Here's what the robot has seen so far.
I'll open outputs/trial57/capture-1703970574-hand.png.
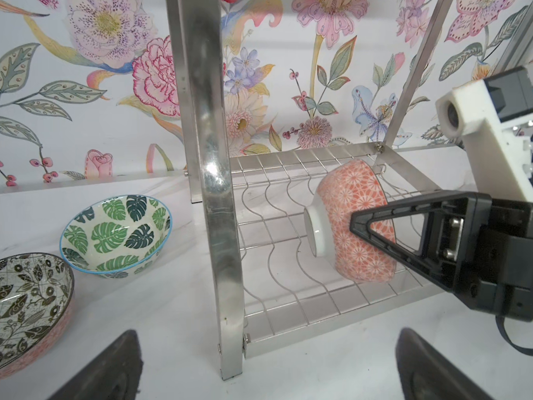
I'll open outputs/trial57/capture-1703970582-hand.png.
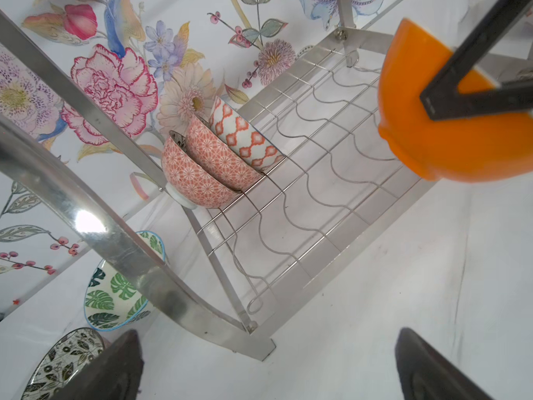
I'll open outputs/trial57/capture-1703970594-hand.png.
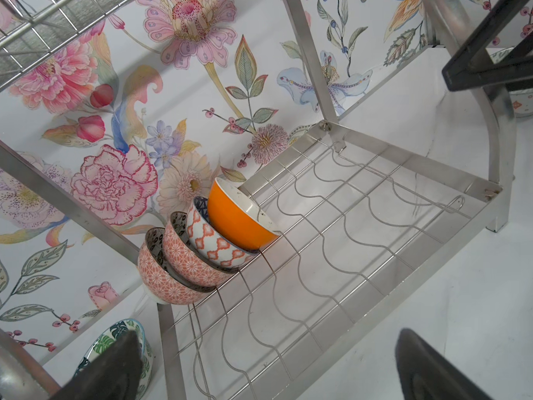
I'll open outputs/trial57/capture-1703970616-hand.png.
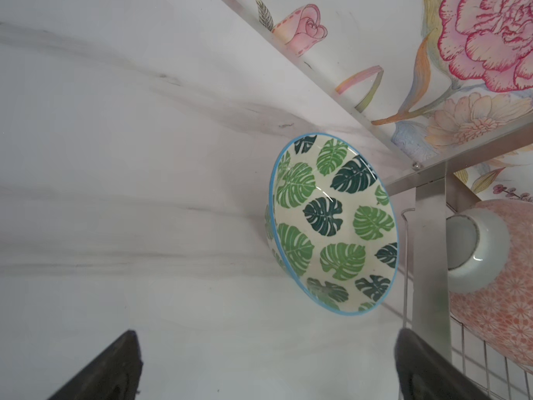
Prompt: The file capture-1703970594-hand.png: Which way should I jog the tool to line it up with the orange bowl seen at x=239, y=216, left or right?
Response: left

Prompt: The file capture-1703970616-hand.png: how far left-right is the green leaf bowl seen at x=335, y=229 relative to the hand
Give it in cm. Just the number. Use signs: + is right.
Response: +5.9

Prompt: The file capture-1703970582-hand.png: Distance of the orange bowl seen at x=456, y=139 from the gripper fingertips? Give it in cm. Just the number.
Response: 11.9

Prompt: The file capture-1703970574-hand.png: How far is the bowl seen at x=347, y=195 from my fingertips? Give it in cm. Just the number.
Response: 14.1

